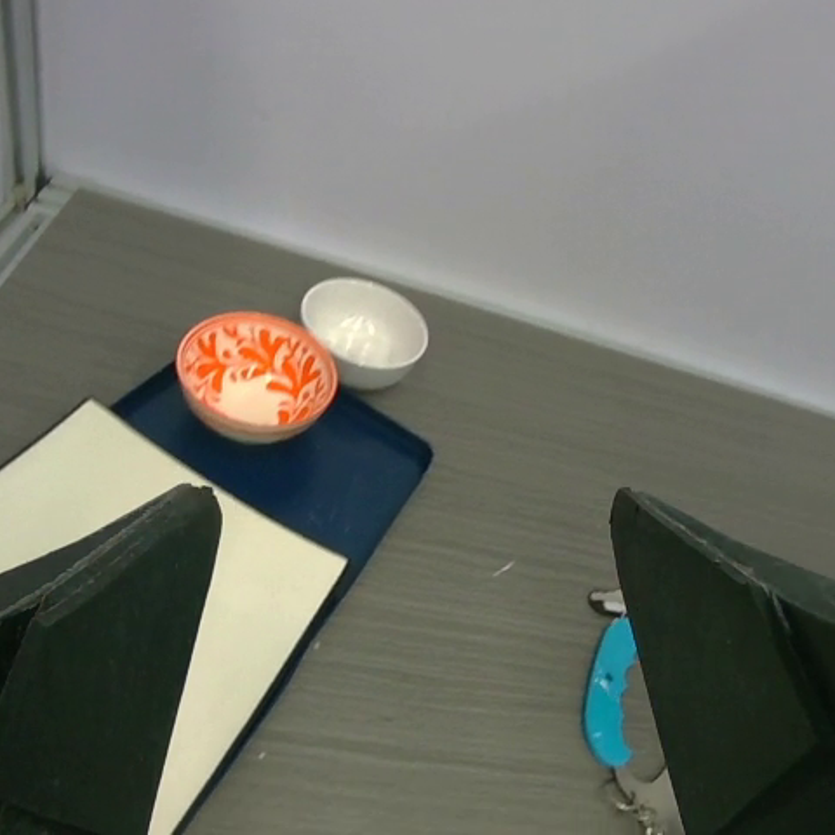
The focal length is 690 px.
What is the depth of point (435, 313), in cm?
70.5
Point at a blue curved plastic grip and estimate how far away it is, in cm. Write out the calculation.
Pixel: (604, 714)
Edge pixels: (605, 766), (613, 623)
Apparent span = √((613 − 605)² + (766 − 623)²) = 143 px
Real span ≈ 10.4 cm
Depth = focal length × real span ÷ apparent span = 690 × 10.4 ÷ 143 = 50.2 cm
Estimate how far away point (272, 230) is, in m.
0.714
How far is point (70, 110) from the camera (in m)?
0.631
